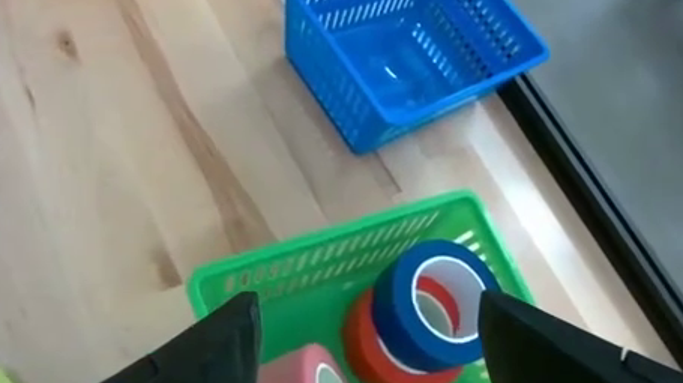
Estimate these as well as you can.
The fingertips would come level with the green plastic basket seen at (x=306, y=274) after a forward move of 121 millimeters.
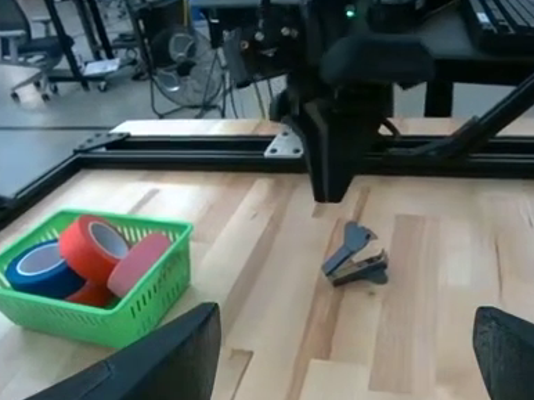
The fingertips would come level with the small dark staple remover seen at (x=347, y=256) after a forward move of 248 millimeters.
